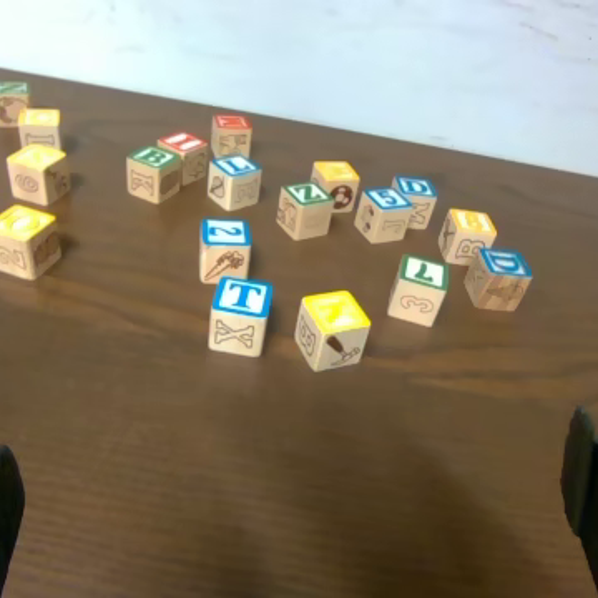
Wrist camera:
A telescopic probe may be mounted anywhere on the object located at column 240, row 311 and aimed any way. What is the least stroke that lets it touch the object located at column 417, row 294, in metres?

0.083 m.

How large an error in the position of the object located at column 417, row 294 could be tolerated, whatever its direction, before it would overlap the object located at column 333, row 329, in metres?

0.043 m.

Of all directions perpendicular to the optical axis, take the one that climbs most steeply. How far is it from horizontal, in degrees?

51 deg.

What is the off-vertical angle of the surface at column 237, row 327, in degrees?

1 deg.

